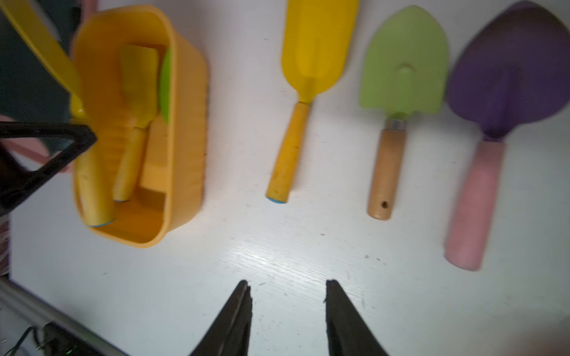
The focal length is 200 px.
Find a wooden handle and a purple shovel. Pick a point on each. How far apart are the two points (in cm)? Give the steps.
Wooden handle: pixel (286, 163), depth ≈ 20.6 cm
Purple shovel: pixel (509, 80), depth ≈ 15.9 cm
Gap in the image plane ≈ 18.7 cm
Depth gap = 20.6 - 15.9 = 4.7 cm
Distance = sqrt(gap in the image plane^2 + depth gap^2) = sqrt(18.7^2 + 4.7^2) = 19.3 cm
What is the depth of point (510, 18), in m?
0.164
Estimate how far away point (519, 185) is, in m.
0.175
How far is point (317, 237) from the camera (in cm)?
22.9
